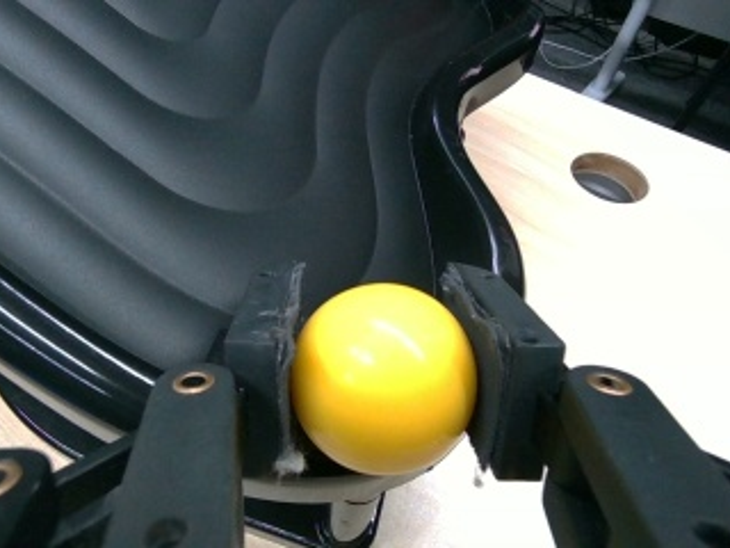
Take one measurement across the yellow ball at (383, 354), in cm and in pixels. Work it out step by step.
Physical span ≈ 3.2 cm
Opposite edges: (383, 284), (383, 473)
Apparent span = 473 − 284 = 189 px
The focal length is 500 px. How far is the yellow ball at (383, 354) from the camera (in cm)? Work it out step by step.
Distance = focal length × physical span / apparent span = 500 × 3.2 / 189 = 8.5 cm
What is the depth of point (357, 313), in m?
0.086
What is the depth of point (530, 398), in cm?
7.5
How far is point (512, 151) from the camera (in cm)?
33.9
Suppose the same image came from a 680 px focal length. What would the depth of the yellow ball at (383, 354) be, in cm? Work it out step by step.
Distance = focal length × physical span / apparent span = 680 × 3.2 / 189 = 11.5 cm
